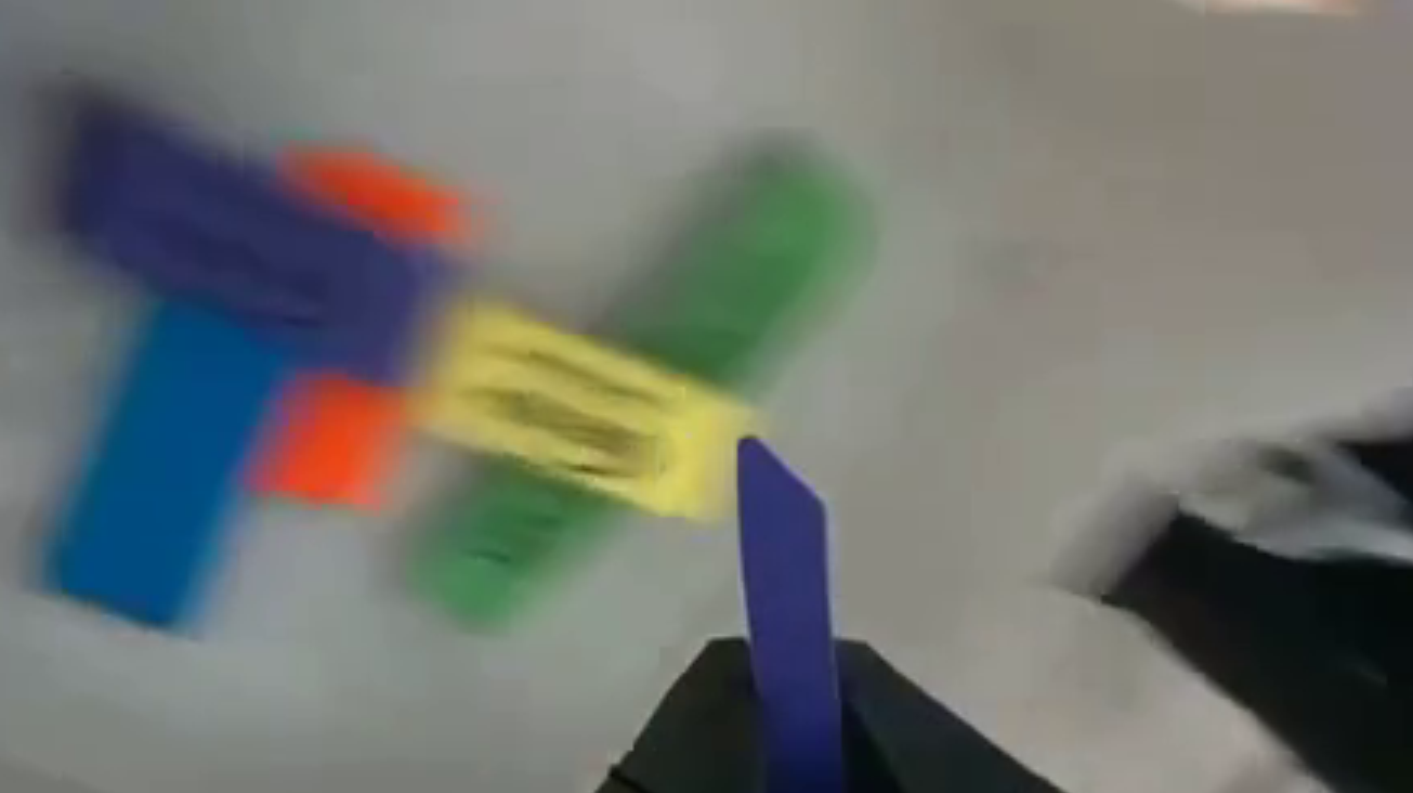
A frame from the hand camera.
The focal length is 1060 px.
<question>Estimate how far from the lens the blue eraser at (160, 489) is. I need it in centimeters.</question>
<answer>15.6 cm.</answer>
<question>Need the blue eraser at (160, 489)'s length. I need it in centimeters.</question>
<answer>4.8 cm.</answer>
